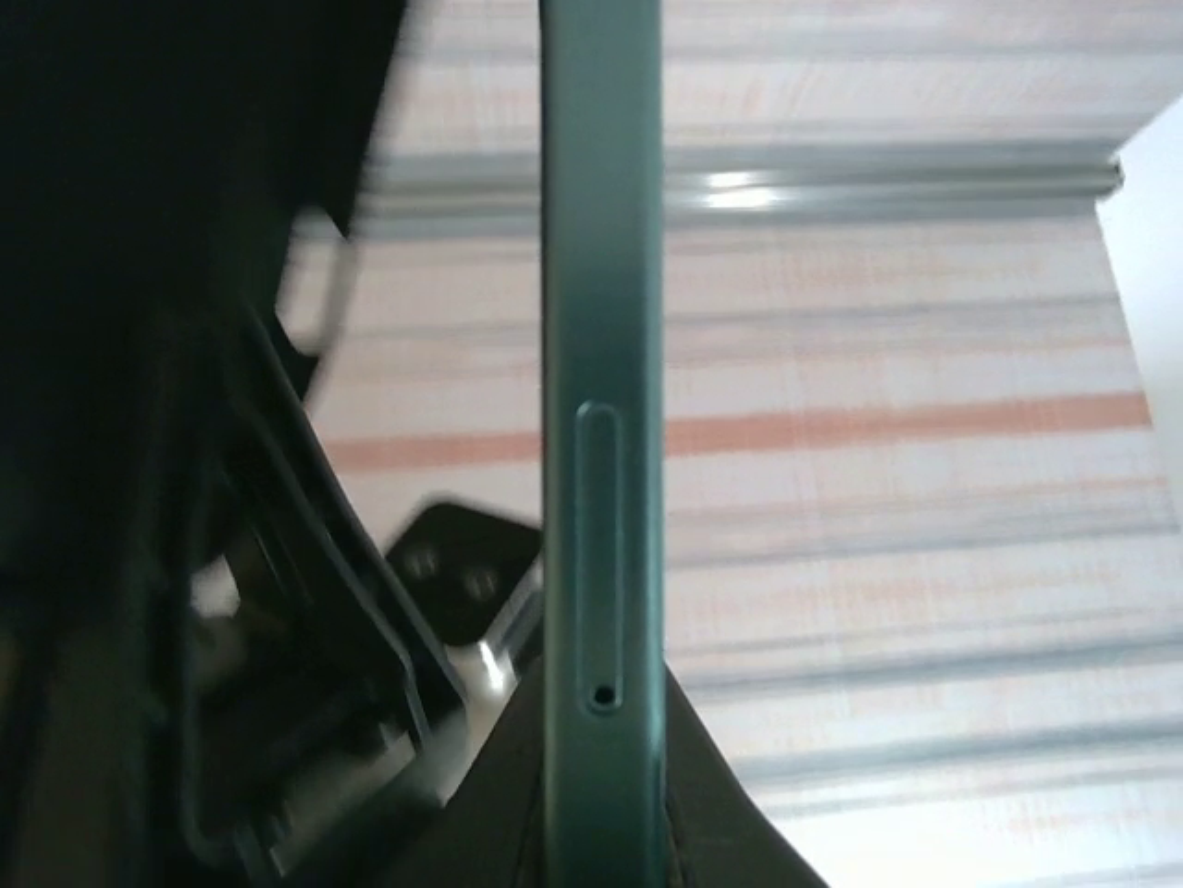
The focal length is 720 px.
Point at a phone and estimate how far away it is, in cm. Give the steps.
Pixel: (601, 370)
Opposite edges: (544, 444), (662, 443)
Size in the image = √((662 - 544)² + (444 - 443)²) = 118 px
Physical size ≈ 1.0 cm
Depth = focal length × physical size / size in the image = 720 × 1.0 / 118 = 6.1 cm
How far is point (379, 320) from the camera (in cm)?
68.8
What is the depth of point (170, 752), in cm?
8.2
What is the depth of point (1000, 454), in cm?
69.8
